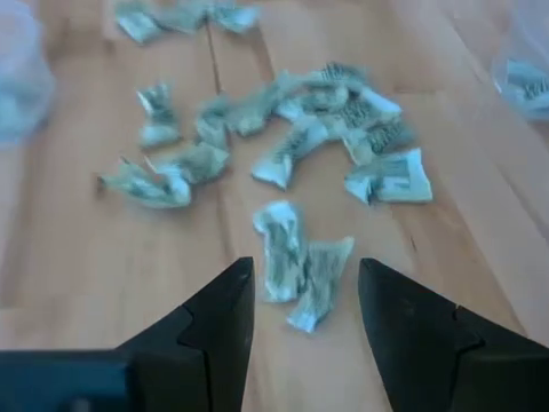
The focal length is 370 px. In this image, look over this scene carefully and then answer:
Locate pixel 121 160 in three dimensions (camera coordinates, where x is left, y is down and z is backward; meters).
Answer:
(0.097, -0.029, -0.234)

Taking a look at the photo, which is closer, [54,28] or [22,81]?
[22,81]

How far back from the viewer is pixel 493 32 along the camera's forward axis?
343mm

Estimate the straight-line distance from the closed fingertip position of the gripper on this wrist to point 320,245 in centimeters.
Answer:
9.8

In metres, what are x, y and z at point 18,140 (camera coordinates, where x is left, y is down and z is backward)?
(0.165, -0.042, -0.237)

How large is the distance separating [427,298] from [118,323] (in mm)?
153

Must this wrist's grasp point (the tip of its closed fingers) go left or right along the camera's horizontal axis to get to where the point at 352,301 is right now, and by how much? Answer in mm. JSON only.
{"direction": "right", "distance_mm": 31}

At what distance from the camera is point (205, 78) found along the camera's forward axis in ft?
0.929

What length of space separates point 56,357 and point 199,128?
0.219 meters

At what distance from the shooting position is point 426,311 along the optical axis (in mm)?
72

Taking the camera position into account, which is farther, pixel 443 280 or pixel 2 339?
pixel 443 280

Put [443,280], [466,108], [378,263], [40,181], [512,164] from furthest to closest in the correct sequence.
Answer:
[466,108] → [512,164] → [40,181] → [443,280] → [378,263]

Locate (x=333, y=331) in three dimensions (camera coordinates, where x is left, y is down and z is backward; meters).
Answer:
(-0.029, 0.062, -0.183)

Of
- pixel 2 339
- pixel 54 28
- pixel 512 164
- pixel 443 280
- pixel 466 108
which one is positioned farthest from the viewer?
pixel 54 28

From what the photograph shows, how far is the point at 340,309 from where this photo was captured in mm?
190

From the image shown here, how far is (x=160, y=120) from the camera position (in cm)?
24.6

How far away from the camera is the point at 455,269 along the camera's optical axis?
0.677 feet

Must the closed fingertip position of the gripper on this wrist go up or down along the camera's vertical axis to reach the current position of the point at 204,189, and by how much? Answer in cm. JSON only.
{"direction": "up", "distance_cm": 3.0}

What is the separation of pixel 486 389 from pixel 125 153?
0.233 m

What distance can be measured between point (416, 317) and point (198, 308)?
0.042 metres

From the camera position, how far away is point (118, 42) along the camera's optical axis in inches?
11.85

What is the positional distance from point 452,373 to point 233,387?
4.3cm

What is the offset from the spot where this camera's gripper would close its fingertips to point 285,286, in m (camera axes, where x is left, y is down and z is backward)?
(0.005, 0.021, -0.078)

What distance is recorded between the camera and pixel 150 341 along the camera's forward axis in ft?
0.197

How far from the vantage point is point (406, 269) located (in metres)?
0.205

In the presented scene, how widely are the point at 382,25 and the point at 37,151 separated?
0.300 meters

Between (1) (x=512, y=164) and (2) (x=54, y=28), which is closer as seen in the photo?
(1) (x=512, y=164)
